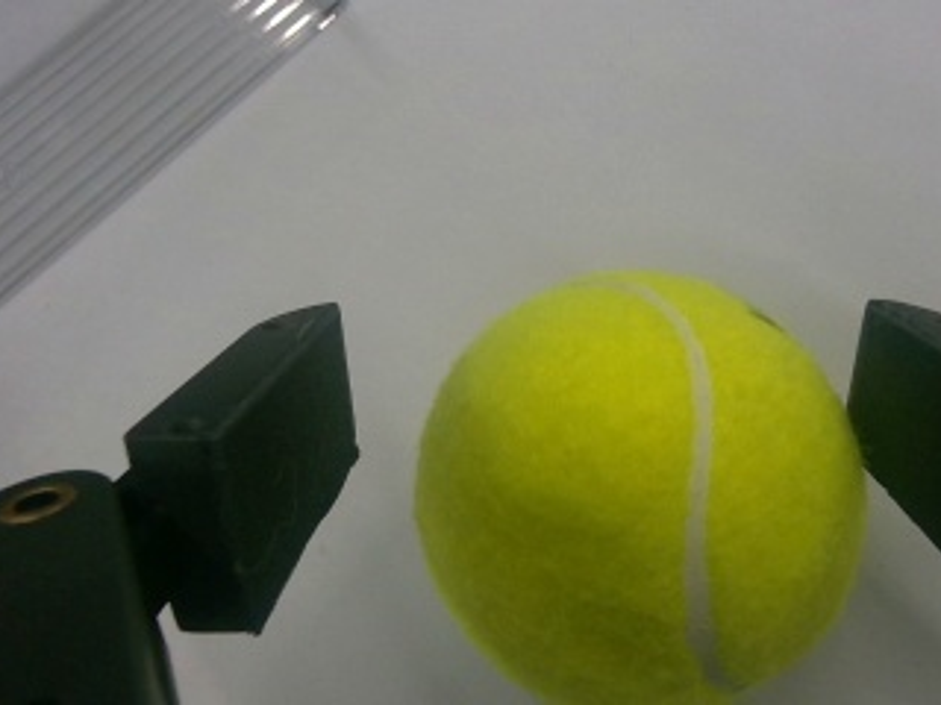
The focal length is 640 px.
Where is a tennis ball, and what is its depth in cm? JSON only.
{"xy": [639, 471], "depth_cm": 7.3}
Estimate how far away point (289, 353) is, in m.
0.08
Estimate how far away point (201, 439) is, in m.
0.06
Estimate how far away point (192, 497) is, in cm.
6.6
